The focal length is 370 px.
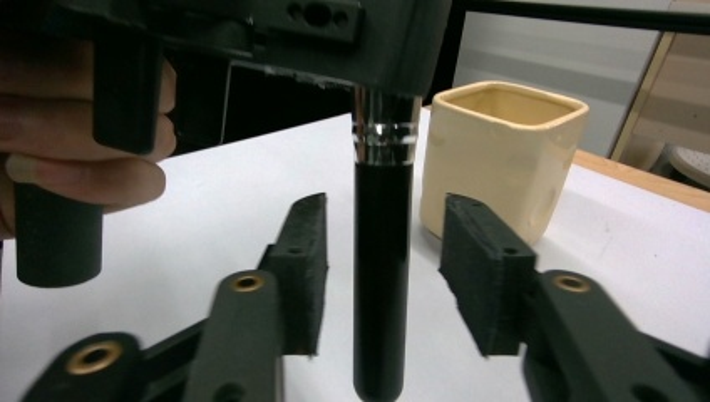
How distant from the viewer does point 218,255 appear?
0.902 ft

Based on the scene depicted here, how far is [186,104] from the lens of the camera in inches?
5.53

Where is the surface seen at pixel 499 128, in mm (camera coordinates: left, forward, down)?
(-84, 209, -42)

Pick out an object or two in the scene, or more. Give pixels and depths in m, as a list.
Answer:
- black brush handle (380, 277): 0.102 m
- cup (503, 159): 0.215 m

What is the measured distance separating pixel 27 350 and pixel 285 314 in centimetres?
22.2

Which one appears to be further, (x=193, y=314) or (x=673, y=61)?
(x=673, y=61)

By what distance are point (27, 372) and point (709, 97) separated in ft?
5.06

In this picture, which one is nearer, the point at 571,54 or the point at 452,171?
the point at 452,171

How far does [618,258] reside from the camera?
0.895ft

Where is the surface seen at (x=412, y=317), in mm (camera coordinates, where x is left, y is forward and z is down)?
(-37, 228, 73)

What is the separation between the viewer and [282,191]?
354mm

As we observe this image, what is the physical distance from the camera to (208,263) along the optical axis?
0.878 ft

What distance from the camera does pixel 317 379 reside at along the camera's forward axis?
0.634 feet

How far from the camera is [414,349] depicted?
20.8 cm

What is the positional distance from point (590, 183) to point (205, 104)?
14.79 inches

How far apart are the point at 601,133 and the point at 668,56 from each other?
284 millimetres

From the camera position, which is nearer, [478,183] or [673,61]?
[478,183]

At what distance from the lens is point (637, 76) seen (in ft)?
3.78
